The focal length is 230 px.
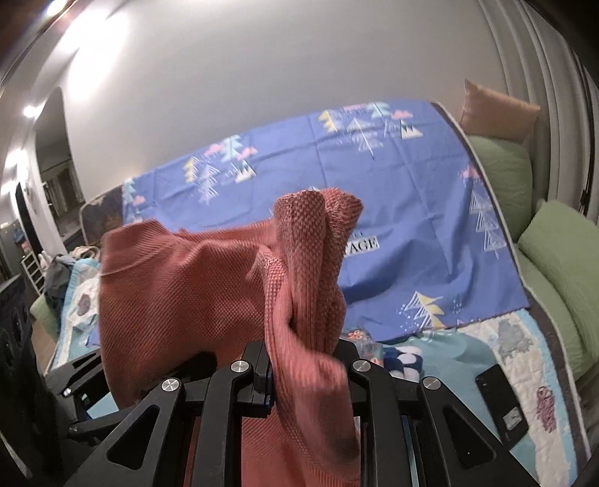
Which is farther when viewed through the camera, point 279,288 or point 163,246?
point 163,246

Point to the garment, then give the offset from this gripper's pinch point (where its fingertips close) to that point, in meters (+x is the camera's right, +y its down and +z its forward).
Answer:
(180, 284), offset (-0.080, -0.022, 0.006)

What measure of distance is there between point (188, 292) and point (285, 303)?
0.267ft

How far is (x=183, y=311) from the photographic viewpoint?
5.26 inches

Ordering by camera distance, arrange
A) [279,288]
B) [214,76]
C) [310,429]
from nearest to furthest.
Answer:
[310,429] → [279,288] → [214,76]

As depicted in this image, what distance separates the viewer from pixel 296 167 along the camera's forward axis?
0.721 meters

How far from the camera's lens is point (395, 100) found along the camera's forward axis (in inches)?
28.08

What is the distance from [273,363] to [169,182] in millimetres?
1048

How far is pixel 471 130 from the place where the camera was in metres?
0.606

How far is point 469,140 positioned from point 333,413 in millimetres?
956

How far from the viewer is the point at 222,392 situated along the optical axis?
67 millimetres

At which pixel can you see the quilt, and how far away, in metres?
(468, 345), 0.305 metres

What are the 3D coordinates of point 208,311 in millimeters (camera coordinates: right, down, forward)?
(-62, 33, 142)

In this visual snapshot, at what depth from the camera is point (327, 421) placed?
66mm

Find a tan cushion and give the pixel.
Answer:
[494, 112]

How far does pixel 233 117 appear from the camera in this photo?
816mm

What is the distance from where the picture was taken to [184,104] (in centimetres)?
77.0

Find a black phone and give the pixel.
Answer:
[502, 405]

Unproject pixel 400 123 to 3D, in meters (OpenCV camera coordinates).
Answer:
(0.363, -0.502, 0.678)

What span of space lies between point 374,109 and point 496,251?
66.8 centimetres

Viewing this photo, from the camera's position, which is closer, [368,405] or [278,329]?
[368,405]
